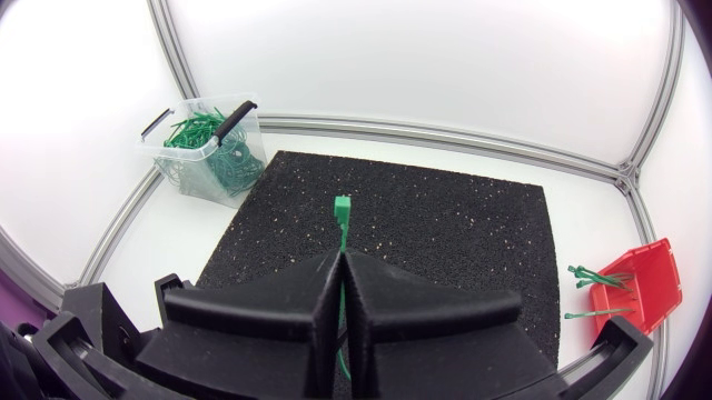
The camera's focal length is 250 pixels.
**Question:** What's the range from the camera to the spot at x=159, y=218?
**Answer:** 49.4 cm or so.

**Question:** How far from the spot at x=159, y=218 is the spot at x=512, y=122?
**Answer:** My estimate is 86.6 cm.

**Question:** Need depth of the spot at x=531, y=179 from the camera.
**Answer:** 45.1 cm from the camera.

